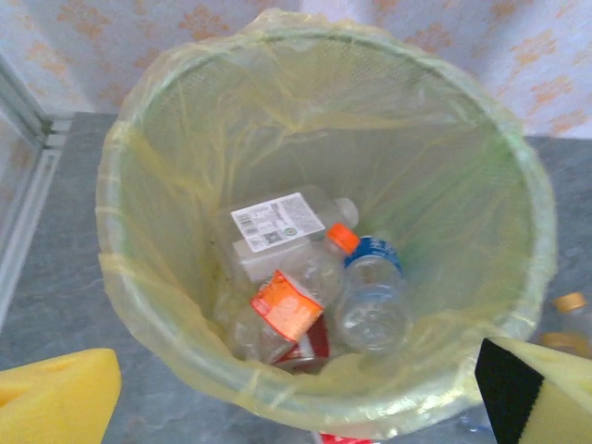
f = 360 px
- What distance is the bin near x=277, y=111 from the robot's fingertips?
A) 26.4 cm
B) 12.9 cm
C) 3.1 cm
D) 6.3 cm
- A
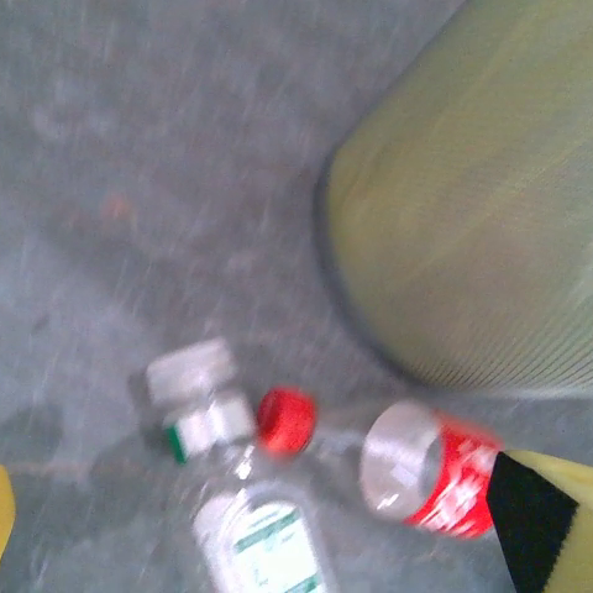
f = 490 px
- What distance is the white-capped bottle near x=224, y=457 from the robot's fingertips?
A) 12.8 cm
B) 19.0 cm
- A
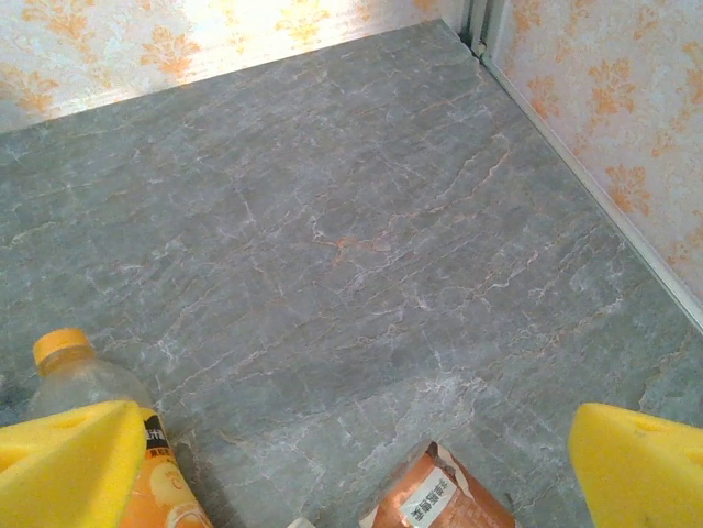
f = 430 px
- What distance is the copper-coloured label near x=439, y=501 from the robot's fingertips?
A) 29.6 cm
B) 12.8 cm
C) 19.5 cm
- B
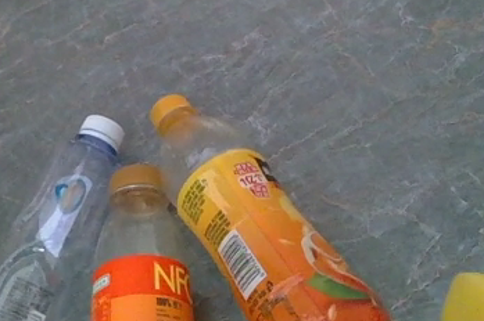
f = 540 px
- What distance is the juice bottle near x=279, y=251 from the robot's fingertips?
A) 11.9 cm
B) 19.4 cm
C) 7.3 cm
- B
